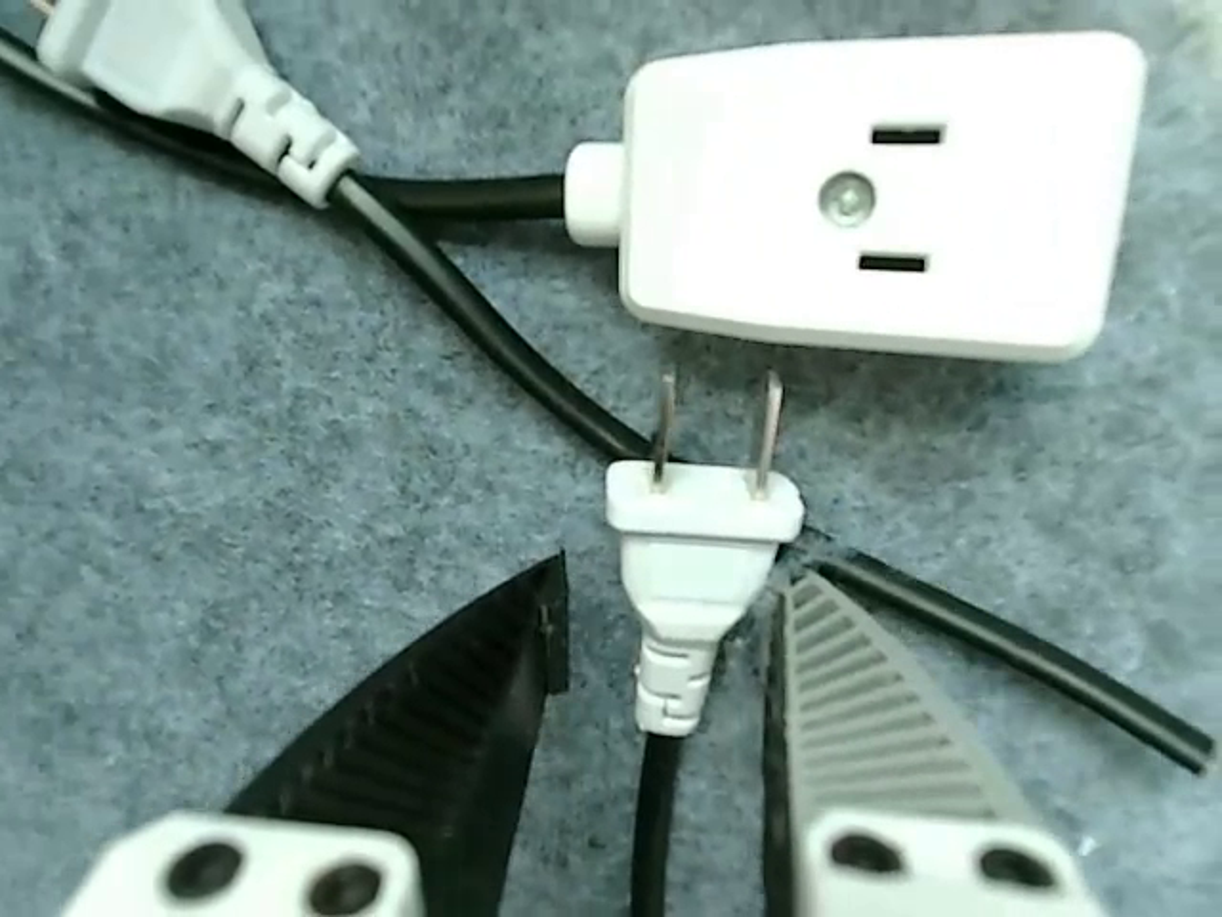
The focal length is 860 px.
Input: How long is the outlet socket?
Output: Roughly 7cm
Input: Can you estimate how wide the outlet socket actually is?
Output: Roughly 4cm
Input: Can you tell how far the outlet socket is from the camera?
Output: Roughly 11cm
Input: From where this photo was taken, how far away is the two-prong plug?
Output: Roughly 12cm
